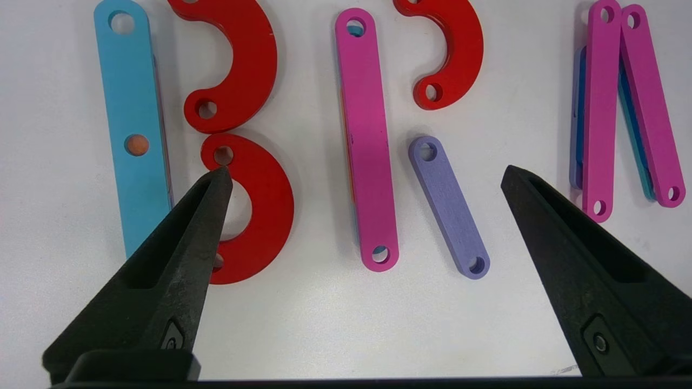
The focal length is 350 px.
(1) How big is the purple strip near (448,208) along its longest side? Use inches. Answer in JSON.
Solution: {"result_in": 3.5}
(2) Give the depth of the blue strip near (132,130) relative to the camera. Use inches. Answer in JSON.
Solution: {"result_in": 5.8}
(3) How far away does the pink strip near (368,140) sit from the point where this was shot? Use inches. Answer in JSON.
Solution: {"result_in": 7.0}
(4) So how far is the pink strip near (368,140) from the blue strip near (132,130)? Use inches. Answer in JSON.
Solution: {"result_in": 4.2}
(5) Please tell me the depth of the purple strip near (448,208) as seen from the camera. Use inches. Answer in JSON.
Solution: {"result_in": 7.5}
